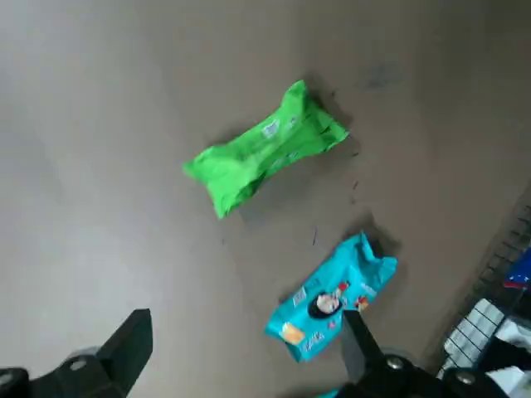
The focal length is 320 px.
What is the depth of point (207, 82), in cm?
27.2
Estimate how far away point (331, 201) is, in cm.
29.6
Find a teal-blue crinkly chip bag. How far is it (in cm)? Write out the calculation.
Position in the image: (349, 279)
Endpoints: (286, 343), (374, 254)
Size in the image = √((374 - 286)² + (343 - 254)²) = 125 px
True size ≈ 11.2 cm
Depth = focal length × true size / size in the image = 320 × 11.2 / 125 = 28.7 cm
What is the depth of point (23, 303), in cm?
31.2
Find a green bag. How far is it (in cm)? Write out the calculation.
Position in the image: (299, 130)
Endpoints: (209, 192), (321, 109)
Size in the image = √((321 - 209)² + (192 - 109)²) = 139 px
True size ≈ 11.5 cm
Depth = focal length × true size / size in the image = 320 × 11.5 / 139 = 26.5 cm
